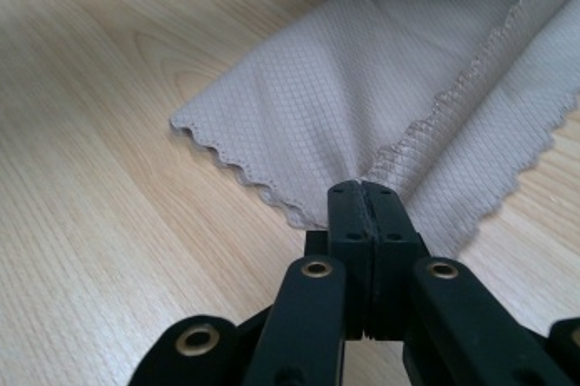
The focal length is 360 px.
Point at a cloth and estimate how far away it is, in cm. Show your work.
Pixel: (408, 96)
Edge pixels: (174, 127), (554, 127)
Span in pixels = 554 - 174 = 380 px
Actual span ~ 15.6 cm
Depth = focal length * actual span / span in pixels = 360 * 15.6 / 380 = 14.8 cm
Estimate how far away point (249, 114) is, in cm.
15.0
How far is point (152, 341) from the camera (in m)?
0.107
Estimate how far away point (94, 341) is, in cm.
10.7
